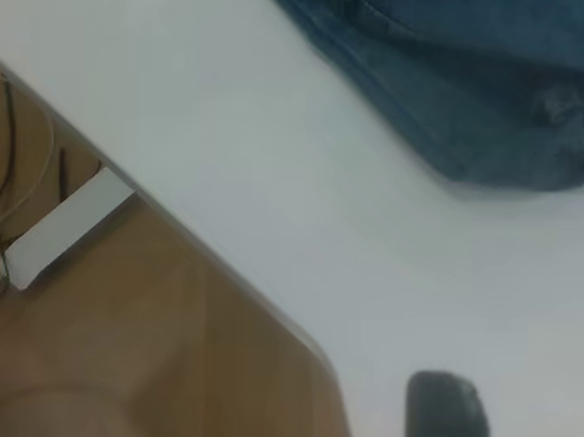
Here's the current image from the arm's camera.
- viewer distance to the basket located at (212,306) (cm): Basket not found.
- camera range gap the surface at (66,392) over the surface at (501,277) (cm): 105.5
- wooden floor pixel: (149,377)
